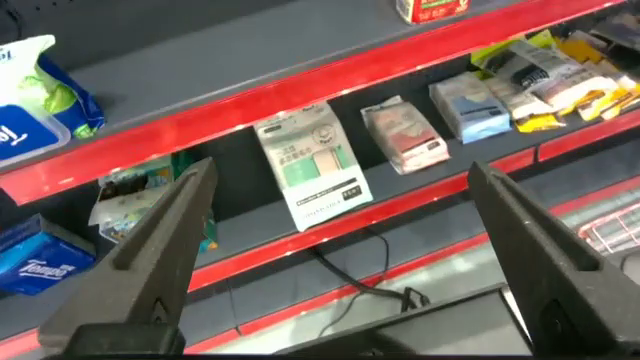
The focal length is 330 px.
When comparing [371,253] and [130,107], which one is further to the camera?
[371,253]

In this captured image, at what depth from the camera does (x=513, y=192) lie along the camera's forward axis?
0.344 feet

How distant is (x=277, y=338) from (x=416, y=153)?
28.54 inches

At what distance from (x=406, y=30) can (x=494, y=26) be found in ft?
0.356

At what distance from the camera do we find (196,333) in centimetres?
91.7

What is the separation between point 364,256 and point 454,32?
74.8 centimetres

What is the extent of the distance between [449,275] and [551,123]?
573 millimetres

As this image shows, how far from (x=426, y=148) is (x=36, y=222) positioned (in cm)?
76.1

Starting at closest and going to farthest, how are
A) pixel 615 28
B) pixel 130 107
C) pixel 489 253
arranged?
pixel 130 107, pixel 615 28, pixel 489 253

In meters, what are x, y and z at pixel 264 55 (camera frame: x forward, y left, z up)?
(0.377, 0.059, 0.144)

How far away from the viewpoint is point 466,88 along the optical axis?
2.527ft

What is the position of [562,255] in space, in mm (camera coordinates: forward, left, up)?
(82, -63, -19)

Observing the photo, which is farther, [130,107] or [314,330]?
[314,330]

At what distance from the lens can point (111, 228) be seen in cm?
52.5

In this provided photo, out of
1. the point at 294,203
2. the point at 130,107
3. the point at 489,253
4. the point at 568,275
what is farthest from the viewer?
the point at 489,253

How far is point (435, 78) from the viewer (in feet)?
2.694

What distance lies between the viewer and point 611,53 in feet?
2.576

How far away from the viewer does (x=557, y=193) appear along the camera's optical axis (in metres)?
1.047

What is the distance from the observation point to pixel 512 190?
0.347 feet

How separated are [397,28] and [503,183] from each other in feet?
1.041

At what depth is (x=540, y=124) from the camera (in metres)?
0.743

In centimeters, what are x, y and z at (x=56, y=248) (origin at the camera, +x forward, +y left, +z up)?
(61.6, 48.9, -12.9)

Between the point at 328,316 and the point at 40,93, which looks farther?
the point at 328,316
